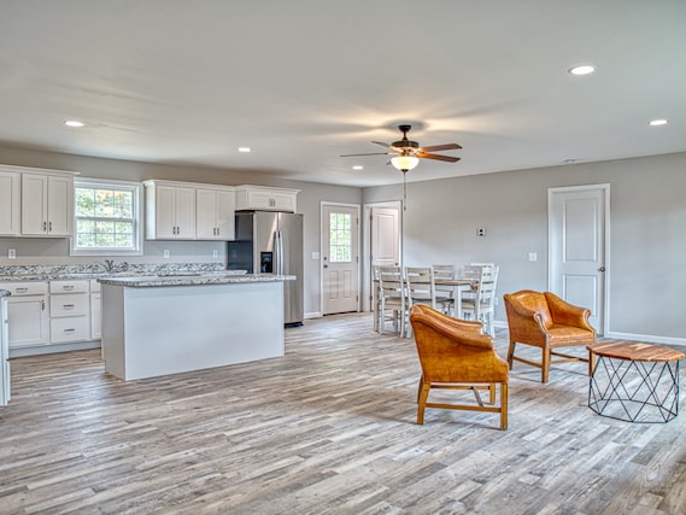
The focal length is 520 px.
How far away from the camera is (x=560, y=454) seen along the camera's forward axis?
2.98m

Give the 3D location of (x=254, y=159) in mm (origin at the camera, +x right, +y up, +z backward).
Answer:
(-1155, 1280, -6812)

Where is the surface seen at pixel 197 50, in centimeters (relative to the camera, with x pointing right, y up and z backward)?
(-86, 122, -306)

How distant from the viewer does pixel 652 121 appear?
15.5ft

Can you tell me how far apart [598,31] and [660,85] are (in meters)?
1.25

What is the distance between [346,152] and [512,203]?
2.88 metres

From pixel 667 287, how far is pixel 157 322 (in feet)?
19.1

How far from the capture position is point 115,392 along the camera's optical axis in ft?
13.8

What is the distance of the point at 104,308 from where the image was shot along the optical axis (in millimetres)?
5019

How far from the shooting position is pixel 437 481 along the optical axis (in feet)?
8.63

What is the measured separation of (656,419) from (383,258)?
6.46 m

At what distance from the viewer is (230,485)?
2.58m

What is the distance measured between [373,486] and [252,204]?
546cm

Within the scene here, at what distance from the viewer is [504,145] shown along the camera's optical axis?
5820 millimetres

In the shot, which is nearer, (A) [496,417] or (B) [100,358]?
(A) [496,417]

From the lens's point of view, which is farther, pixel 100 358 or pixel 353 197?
pixel 353 197

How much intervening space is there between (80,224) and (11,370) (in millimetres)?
2144

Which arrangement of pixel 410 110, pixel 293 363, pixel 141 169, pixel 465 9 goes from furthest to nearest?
1. pixel 141 169
2. pixel 293 363
3. pixel 410 110
4. pixel 465 9

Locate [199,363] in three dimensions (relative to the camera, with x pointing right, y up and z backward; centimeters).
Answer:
(-138, -102, -499)

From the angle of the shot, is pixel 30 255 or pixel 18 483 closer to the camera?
pixel 18 483

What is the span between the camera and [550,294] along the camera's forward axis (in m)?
5.24

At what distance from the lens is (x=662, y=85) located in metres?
3.70

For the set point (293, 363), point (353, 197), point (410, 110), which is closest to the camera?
point (410, 110)
